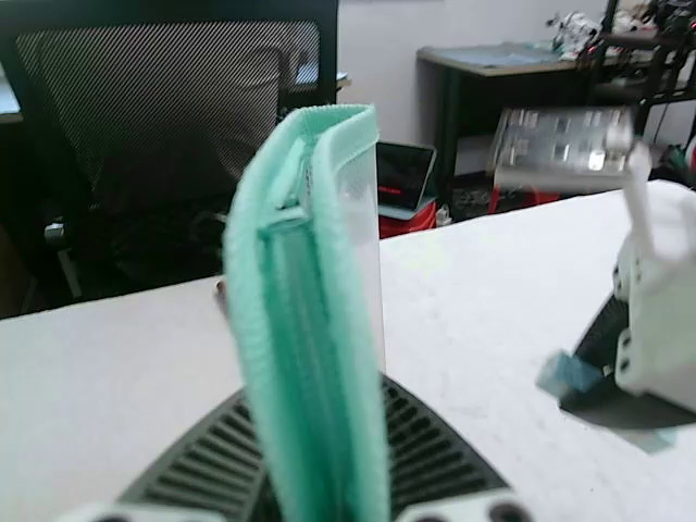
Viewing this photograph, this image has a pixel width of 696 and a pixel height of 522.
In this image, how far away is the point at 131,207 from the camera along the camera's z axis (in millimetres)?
770

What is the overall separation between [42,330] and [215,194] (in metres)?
0.384

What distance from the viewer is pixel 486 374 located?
37.8cm

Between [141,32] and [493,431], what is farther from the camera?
[141,32]

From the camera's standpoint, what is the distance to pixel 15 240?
148.3cm

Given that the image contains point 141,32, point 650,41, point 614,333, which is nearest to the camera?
point 614,333

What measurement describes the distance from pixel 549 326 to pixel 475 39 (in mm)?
2168

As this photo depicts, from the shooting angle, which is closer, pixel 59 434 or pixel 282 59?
pixel 59 434

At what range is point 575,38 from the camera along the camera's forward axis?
198.4 cm

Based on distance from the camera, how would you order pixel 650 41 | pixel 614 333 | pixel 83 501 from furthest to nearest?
pixel 650 41 > pixel 83 501 > pixel 614 333

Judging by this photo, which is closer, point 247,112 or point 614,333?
point 614,333

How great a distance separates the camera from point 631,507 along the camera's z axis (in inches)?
11.03

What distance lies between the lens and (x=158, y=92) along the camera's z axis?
0.697 metres

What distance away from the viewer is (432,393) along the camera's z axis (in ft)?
1.196

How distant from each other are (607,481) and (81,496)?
323 mm

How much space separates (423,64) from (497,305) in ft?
6.679

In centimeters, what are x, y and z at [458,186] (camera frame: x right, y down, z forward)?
(53.8, -37.1, 242.9)

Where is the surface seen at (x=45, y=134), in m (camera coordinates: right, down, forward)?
(-0.432, -0.181, 0.699)

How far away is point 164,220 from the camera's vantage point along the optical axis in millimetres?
790

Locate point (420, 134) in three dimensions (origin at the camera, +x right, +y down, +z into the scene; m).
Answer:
(0.347, -0.625, 2.413)

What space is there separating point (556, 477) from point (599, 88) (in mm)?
1959

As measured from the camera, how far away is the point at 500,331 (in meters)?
0.423

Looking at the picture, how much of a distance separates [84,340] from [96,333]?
0.040ft
